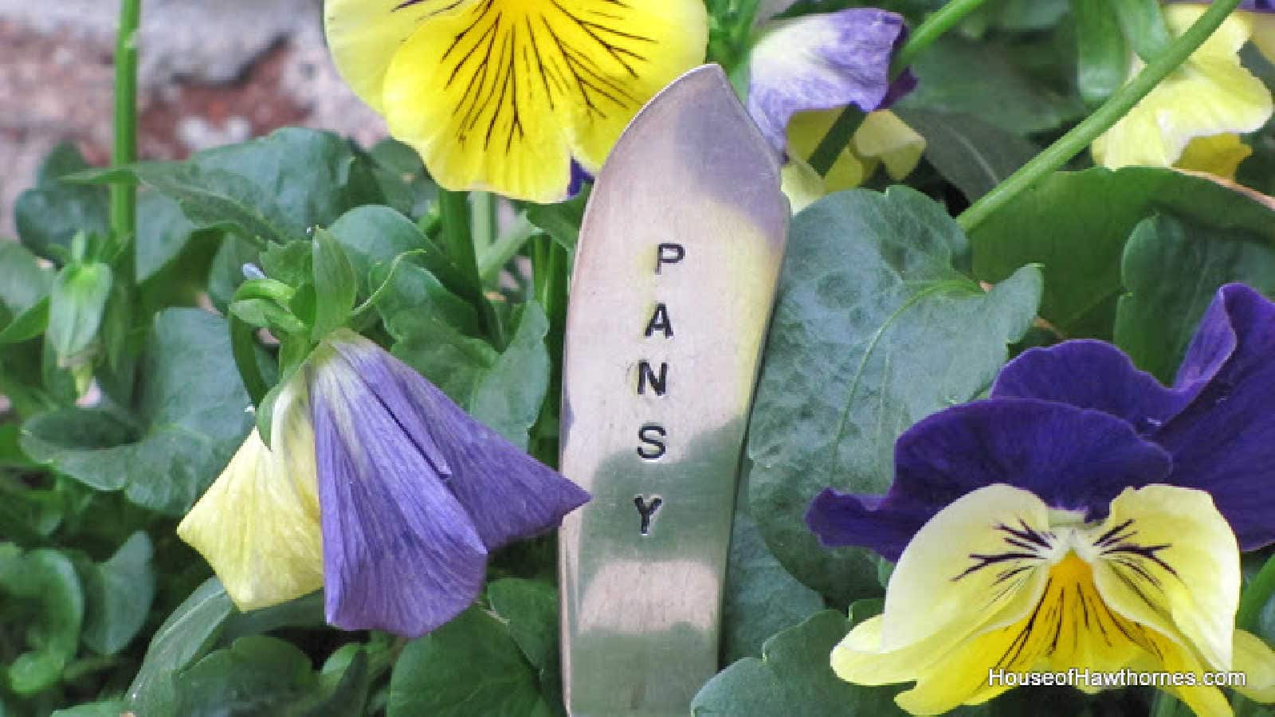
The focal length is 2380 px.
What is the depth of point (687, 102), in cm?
25.9
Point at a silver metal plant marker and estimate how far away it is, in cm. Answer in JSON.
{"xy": [663, 392], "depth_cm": 26.5}
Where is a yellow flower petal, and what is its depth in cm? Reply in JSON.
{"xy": [1056, 600], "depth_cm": 24.8}
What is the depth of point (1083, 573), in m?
0.246
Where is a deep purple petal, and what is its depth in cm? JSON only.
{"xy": [994, 457], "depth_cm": 23.8}
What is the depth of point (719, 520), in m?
0.270
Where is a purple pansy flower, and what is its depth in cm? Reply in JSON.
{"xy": [370, 498], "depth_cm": 24.5}
